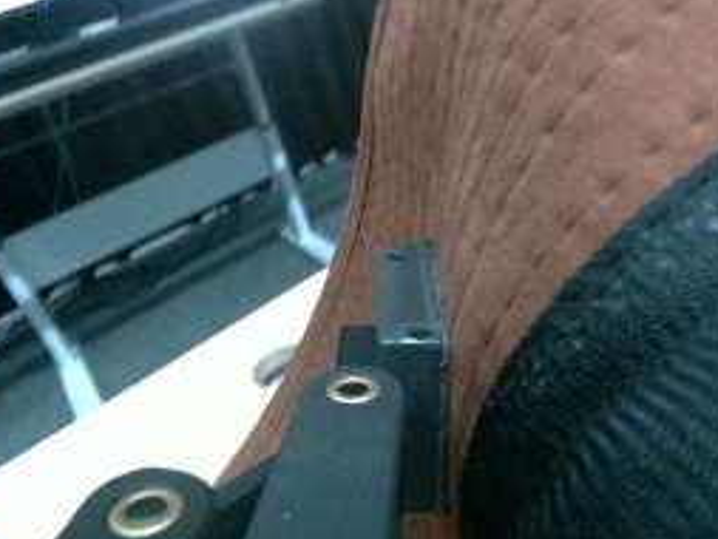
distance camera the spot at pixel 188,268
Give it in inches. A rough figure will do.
approx. 81 in

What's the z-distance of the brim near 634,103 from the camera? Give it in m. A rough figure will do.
approx. 0.07 m

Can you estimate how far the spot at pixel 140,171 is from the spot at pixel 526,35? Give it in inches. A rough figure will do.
approx. 78 in

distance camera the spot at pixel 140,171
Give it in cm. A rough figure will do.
approx. 193 cm

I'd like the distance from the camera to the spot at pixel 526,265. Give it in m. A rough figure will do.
approx. 0.08 m

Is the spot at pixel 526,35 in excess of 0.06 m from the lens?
yes

